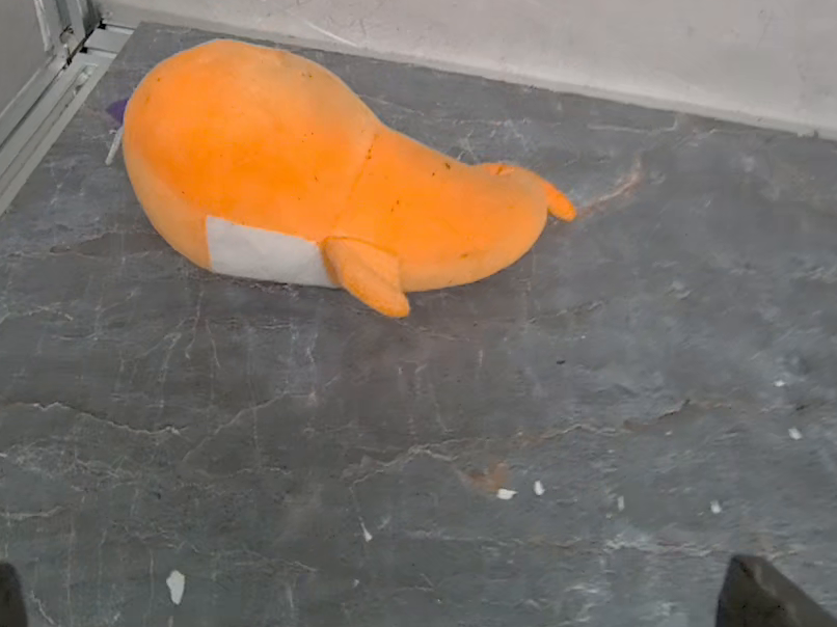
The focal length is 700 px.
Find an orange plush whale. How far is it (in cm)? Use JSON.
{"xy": [325, 181], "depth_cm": 29.7}
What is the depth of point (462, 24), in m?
0.497
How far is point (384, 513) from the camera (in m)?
0.275
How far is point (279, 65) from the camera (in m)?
0.312
